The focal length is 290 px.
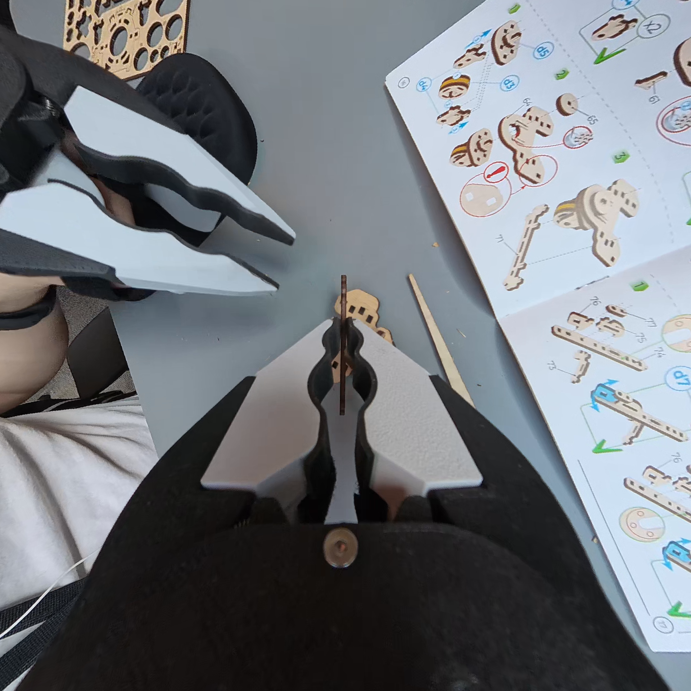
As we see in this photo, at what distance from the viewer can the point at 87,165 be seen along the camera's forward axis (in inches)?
4.94

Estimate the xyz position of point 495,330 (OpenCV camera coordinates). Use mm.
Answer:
(76, -8, 147)

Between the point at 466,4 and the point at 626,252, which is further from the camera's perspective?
the point at 466,4

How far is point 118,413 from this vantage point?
0.315m

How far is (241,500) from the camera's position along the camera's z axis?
62 mm

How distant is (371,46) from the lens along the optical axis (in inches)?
6.75

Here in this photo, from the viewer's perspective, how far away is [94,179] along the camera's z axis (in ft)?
0.491

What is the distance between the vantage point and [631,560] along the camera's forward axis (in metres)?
0.125

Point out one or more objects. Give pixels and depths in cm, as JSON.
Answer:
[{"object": "flat wooden strip", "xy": [343, 295], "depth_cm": 14.8}]

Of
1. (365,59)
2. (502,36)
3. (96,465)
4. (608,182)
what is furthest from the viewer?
(96,465)

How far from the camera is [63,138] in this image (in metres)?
0.129

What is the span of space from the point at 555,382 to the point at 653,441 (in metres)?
0.042

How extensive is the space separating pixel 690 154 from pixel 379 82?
150 millimetres

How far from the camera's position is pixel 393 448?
72 millimetres

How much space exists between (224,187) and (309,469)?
130mm

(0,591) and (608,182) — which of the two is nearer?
(608,182)

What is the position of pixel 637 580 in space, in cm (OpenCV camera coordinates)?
(12.5, 10.1, 12.4)

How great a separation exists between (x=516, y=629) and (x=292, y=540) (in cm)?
3.6
